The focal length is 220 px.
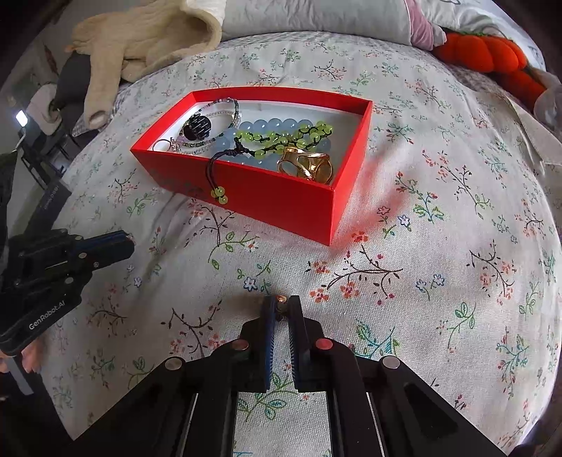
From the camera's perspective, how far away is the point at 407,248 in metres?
0.124

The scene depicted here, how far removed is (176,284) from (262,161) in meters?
0.099

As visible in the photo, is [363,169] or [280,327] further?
[363,169]

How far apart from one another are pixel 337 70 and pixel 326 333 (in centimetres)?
36.5

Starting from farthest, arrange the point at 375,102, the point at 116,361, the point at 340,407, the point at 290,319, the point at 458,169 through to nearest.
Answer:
1. the point at 375,102
2. the point at 458,169
3. the point at 116,361
4. the point at 290,319
5. the point at 340,407

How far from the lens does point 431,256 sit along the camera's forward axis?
0.393 ft

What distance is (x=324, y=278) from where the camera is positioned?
0.125m

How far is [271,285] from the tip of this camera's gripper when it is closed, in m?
0.015

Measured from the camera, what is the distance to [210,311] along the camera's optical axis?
0.417ft

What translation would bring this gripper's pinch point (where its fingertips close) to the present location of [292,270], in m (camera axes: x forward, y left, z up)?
(0.001, -0.005, 0.023)

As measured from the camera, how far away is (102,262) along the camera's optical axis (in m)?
0.119

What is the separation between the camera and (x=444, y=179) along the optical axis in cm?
14.3

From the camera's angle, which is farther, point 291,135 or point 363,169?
point 363,169

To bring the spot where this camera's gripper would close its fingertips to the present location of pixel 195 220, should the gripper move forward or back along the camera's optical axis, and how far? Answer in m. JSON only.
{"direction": "forward", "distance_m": 0.027}

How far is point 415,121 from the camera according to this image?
17.5 centimetres

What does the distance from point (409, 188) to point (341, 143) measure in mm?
70

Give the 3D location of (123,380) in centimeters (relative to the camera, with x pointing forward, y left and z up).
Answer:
(10.9, 12.1, -10.1)

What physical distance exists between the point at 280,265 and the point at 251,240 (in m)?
0.026

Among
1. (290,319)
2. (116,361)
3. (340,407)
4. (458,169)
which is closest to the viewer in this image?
(340,407)

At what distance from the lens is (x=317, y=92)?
126mm

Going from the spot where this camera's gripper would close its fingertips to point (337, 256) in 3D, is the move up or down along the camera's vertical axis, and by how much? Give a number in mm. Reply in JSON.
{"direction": "up", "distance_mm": 31}

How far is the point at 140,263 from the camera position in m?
0.160

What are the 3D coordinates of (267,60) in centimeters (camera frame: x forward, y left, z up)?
(28.2, 2.6, 33.6)

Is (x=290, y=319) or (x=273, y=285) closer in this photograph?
(x=290, y=319)

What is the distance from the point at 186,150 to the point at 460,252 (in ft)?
0.733

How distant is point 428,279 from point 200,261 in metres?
0.153

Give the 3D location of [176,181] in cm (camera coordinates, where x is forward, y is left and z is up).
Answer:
(15.8, 8.7, 5.4)
